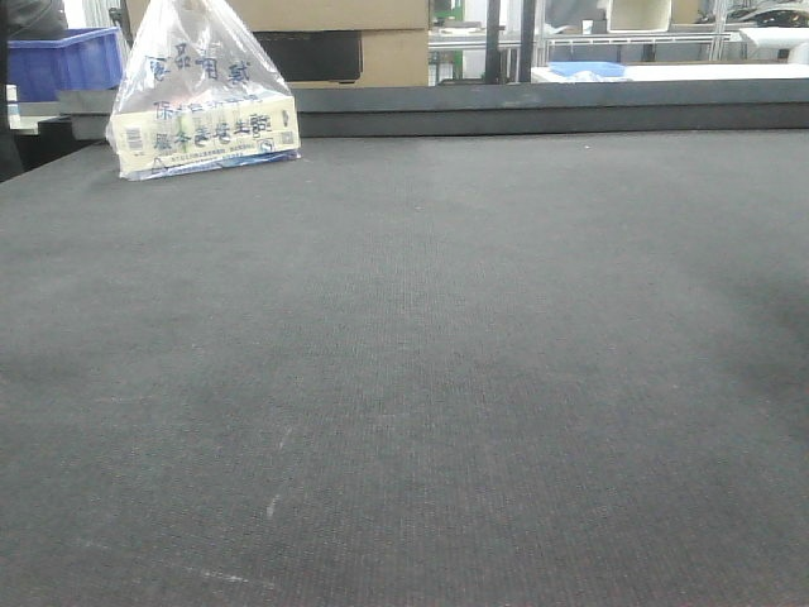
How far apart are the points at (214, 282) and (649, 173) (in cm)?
55.6
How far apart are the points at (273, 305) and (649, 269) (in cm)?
29.5
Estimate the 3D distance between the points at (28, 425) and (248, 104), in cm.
61.9
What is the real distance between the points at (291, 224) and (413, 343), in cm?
27.4
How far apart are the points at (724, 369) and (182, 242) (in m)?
0.461
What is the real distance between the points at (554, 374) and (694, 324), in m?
0.120
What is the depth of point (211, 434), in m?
0.308
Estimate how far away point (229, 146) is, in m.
0.842
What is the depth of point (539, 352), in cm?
37.8
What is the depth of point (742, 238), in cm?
55.7
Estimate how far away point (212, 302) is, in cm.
45.0
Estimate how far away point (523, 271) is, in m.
0.500
